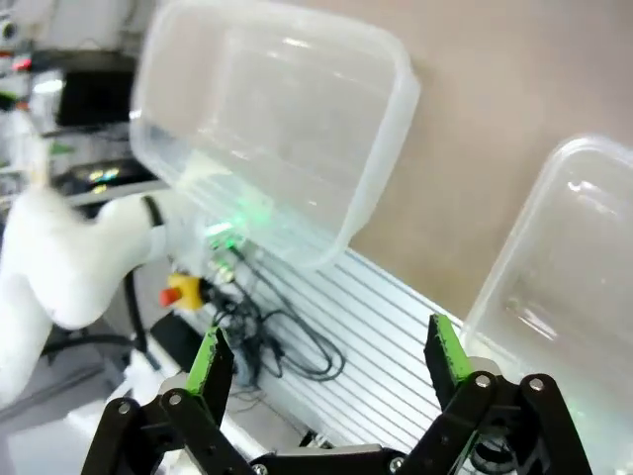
What distance is the surface at [549, 146] from the camera at?
a. 0.14 m b. 0.26 m
Answer:
b
Checking: how far is the surface at [549, 146] from the surface at [271, 347]?
a. 0.60 m b. 1.09 m
Answer:
a
How much farther away does the surface at [365, 100] sit than the surface at [456, 37]?
a. 0.07 m b. 0.04 m c. 0.10 m d. 0.03 m
Answer:
a
How far off is the surface at [500, 303] from whoever took this picture?
a. 0.20 m b. 0.31 m
Answer:
b
How much larger is the depth of the surface at [271, 347] than that of the surface at [94, 226]?
a. 0.37 m b. 0.25 m
Answer:
b
Estimate depth: the surface at [173, 58].
a. 0.49 m b. 0.31 m
Answer:
a
how far the surface at [173, 58] from the surface at [94, 226]
a. 0.29 m b. 0.88 m c. 0.50 m
Answer:
a
